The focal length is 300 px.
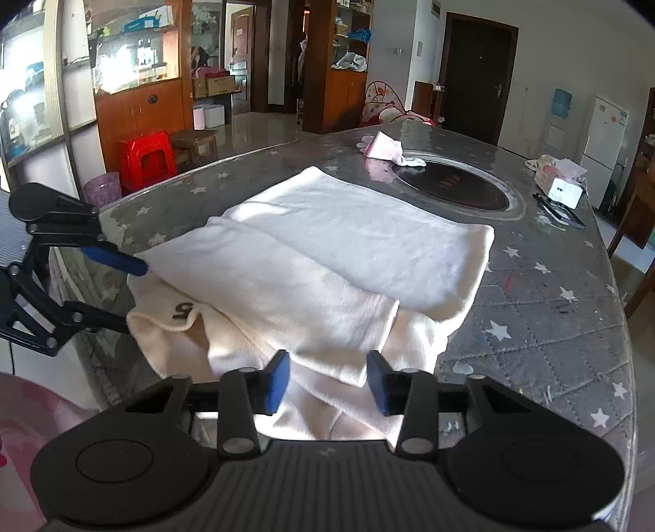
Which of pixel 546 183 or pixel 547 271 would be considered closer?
pixel 547 271

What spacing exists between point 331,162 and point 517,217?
1.117ft

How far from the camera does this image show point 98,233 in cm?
19.2

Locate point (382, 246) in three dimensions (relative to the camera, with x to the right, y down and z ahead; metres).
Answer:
(0.057, -0.038, 0.311)

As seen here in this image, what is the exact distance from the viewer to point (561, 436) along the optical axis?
4.6cm

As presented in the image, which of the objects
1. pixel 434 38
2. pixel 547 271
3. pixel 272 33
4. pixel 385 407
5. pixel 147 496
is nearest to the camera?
pixel 147 496

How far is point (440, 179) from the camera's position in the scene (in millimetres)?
521

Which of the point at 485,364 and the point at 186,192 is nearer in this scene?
the point at 485,364

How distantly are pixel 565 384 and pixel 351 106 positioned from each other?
396.8cm

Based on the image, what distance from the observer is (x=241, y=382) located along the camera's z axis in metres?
0.087

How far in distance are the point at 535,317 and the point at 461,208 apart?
22.6 centimetres

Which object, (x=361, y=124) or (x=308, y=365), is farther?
(x=361, y=124)

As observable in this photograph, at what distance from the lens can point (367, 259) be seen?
0.961 feet

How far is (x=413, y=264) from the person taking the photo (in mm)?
292

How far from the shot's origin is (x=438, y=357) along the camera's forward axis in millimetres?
212

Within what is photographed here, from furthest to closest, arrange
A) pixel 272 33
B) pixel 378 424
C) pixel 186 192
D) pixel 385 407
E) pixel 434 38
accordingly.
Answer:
pixel 272 33 → pixel 434 38 → pixel 186 192 → pixel 378 424 → pixel 385 407

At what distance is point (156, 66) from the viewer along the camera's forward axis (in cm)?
150.3

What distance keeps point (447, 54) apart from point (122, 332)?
4.957 meters

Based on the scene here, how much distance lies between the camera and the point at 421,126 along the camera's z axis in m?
0.940

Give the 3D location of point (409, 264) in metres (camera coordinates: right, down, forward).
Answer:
(0.080, -0.017, 0.291)

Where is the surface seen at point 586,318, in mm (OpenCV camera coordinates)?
(295, 41, 251)

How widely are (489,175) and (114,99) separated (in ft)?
6.916

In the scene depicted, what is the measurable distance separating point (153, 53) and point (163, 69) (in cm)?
17.4
